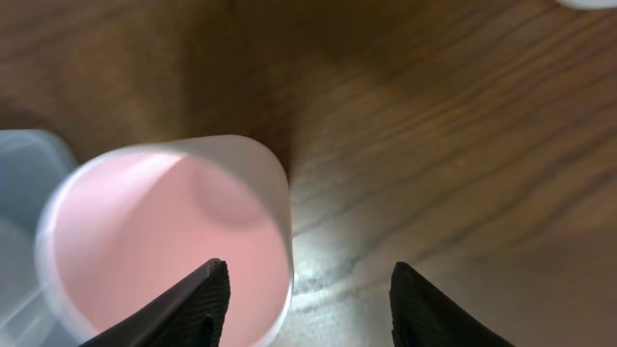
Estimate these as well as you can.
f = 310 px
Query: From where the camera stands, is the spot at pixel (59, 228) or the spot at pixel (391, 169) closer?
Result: the spot at pixel (59, 228)
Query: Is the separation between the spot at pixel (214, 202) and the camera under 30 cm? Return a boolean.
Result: true
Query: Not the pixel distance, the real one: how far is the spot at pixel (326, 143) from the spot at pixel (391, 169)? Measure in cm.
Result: 3.8 cm
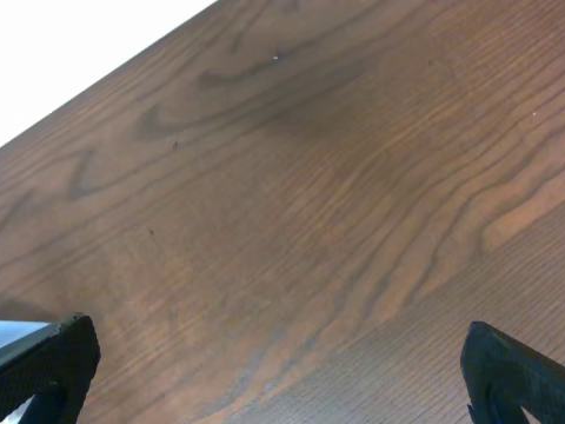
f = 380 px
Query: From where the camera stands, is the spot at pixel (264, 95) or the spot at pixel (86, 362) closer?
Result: the spot at pixel (86, 362)
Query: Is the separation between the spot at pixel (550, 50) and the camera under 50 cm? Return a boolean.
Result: true
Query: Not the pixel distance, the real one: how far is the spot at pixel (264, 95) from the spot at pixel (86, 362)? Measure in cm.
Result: 31.5 cm
